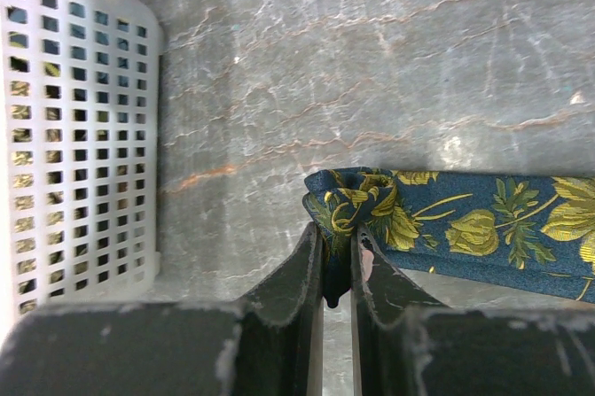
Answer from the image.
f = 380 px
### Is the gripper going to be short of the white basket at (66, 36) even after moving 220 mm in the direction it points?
no

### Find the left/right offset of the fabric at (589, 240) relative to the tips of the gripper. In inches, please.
Best guess: 3.5 in to the right.

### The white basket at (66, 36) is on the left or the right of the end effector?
Left, that's it.

